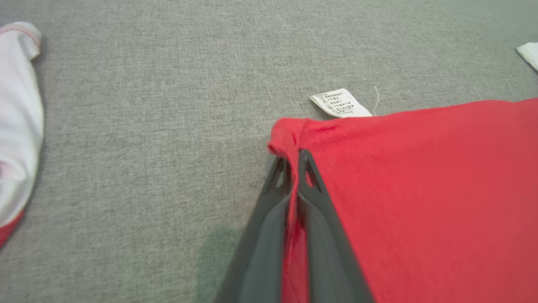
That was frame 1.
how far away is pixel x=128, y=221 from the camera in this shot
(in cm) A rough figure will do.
11 centimetres

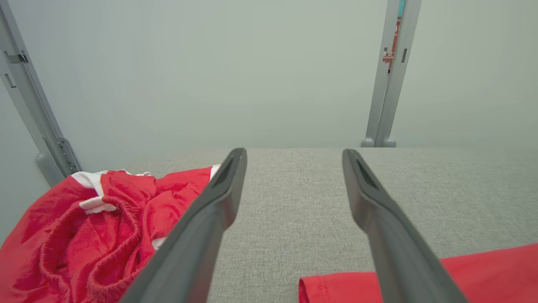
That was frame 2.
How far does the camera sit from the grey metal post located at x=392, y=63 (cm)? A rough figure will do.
61 centimetres

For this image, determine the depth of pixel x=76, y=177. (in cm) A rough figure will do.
28 centimetres

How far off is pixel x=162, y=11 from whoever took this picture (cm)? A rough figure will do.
59 centimetres

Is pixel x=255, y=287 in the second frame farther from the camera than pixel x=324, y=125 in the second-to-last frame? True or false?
true

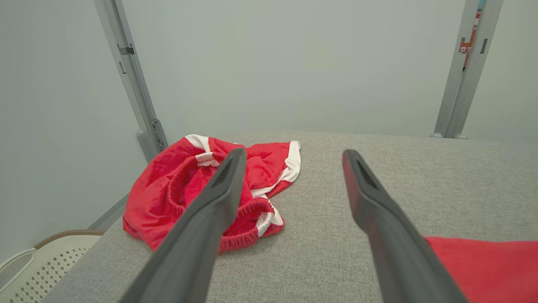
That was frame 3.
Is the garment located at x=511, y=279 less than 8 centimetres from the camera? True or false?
false

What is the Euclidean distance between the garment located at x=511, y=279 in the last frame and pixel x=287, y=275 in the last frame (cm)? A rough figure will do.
19 centimetres

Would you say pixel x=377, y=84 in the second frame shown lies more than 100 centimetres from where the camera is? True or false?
false

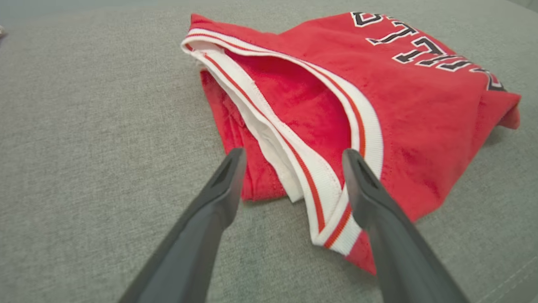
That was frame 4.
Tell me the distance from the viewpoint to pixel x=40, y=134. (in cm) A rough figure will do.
17 centimetres

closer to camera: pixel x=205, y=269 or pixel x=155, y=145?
pixel x=205, y=269

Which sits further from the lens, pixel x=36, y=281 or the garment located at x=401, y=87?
the garment located at x=401, y=87

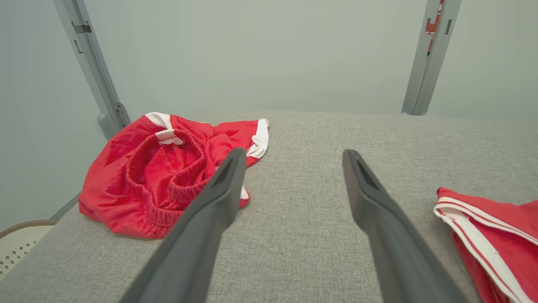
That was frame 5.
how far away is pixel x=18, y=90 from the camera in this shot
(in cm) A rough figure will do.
54 centimetres

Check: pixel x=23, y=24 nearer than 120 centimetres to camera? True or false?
true

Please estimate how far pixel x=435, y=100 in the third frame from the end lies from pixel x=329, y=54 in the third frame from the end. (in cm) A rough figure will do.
32 centimetres

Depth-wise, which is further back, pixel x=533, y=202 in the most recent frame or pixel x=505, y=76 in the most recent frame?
pixel x=505, y=76 in the most recent frame

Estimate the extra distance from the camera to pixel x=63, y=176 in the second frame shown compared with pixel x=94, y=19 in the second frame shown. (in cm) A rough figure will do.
12 centimetres

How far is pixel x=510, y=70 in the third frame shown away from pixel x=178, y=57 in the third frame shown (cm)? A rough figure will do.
94 centimetres

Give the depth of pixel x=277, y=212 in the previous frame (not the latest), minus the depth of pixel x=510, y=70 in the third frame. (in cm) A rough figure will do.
-40 centimetres

